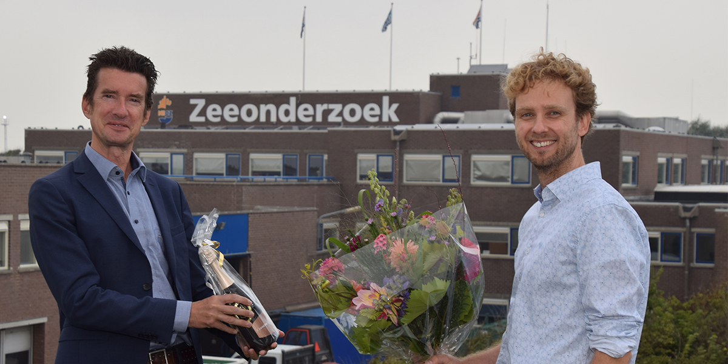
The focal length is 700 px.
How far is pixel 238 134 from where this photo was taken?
3725 centimetres

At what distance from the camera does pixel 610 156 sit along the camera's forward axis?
2961 cm

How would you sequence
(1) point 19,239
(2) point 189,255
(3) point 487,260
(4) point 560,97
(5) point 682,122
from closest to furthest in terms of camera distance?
(4) point 560,97 < (2) point 189,255 < (1) point 19,239 < (3) point 487,260 < (5) point 682,122

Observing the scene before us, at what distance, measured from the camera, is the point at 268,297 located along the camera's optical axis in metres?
29.0

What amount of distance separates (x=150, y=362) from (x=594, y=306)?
6.16ft

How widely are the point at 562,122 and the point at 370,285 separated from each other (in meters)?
1.07

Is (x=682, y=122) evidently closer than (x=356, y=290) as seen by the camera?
No

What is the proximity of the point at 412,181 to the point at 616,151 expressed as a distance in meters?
8.94

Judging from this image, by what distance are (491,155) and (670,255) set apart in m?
8.35

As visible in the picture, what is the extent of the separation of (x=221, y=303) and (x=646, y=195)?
32193 mm

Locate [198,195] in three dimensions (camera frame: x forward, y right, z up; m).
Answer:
(32.09, -7.58, -0.63)

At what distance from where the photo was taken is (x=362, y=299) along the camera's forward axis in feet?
9.99

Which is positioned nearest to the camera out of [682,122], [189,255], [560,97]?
[560,97]

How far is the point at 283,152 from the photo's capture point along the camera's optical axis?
119 ft

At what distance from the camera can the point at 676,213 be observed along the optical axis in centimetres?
2812

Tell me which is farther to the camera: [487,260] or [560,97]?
[487,260]

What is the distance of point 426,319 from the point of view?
305 centimetres

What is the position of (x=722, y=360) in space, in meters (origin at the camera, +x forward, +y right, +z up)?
(12.52, 6.42, -3.19)

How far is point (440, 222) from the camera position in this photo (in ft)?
10.4

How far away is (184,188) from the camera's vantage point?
32.3 m

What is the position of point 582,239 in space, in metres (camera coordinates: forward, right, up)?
(2.42, 0.75, -0.20)

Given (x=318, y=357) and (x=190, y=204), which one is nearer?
(x=318, y=357)

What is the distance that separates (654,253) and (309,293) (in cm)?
1465
